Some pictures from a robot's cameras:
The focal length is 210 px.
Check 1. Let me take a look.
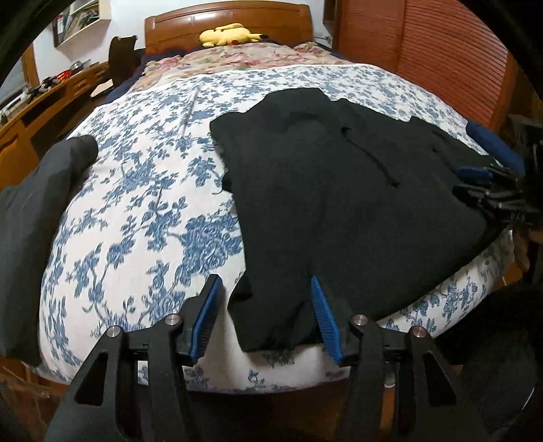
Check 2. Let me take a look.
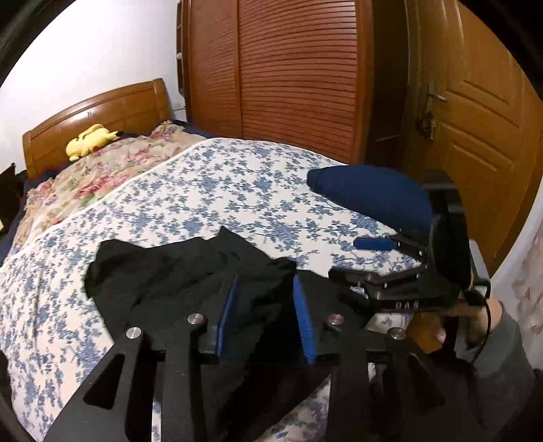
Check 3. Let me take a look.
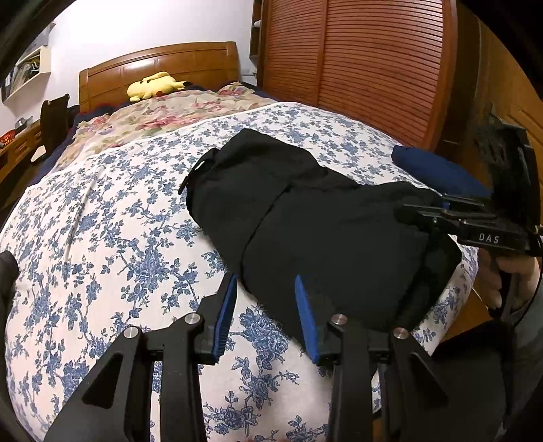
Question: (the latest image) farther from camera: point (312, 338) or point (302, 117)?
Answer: Point (302, 117).

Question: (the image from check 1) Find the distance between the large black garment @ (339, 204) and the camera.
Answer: 14.8 centimeters.

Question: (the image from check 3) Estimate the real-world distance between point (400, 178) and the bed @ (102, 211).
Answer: 67.7 centimeters.

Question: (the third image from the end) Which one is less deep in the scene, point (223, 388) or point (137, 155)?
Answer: Point (223, 388).

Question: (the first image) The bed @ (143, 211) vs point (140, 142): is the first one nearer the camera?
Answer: Yes.

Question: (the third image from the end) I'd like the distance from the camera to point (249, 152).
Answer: 19.3 centimeters.

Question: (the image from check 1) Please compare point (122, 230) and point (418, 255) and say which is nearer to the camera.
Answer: Point (418, 255).

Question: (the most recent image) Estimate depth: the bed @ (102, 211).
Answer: 32.2 centimeters.

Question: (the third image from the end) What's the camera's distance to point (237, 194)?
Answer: 16.1 centimeters.

